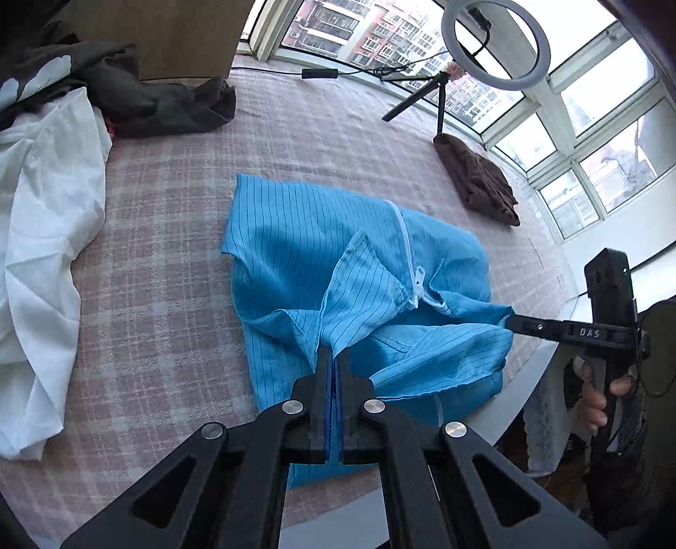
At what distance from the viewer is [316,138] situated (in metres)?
0.307

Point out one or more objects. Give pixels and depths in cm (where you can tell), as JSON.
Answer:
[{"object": "round worktop", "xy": [178, 237], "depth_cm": 18.1}, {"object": "blue pinstriped zip-front garment", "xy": [330, 262], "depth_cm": 18.1}, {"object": "tripod", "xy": [441, 79], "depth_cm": 38.5}, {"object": "crumpled white garment", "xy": [42, 237]}]

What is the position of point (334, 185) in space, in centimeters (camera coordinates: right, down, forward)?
(0.2, -11.7, 28.4)

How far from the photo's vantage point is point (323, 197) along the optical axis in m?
0.199

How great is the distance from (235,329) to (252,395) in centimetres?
5.0

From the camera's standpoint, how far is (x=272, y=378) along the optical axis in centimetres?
15.8

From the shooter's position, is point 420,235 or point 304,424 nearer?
point 304,424

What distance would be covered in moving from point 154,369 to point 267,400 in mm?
83

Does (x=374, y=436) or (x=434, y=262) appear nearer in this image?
(x=374, y=436)

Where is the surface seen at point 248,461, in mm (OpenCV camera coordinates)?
(-21, 43, 51)

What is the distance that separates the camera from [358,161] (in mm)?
327

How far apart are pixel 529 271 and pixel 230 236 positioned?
0.683 metres

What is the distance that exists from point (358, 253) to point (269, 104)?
0.282 metres

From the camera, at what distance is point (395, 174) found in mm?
359

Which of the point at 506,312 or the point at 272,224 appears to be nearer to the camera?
the point at 272,224

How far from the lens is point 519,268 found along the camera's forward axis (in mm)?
490

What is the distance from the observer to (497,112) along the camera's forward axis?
68.4cm

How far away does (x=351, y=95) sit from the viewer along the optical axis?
42.3cm
